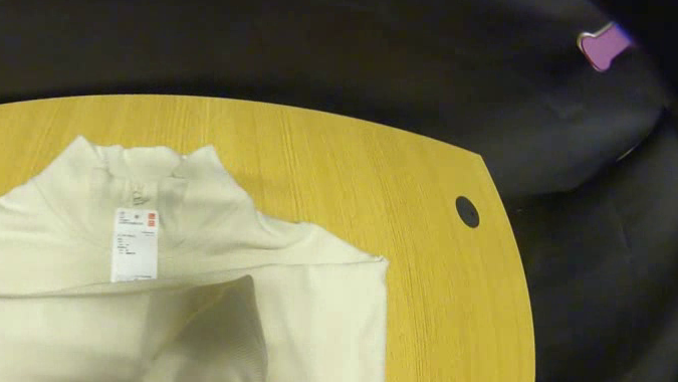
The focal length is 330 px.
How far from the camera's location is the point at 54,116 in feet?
0.834

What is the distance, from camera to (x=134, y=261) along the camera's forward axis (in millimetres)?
204

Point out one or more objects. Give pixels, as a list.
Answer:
- wooden table (437, 316)

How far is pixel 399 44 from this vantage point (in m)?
0.323

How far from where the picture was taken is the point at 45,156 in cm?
22.5

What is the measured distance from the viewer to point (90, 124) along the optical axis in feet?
0.884
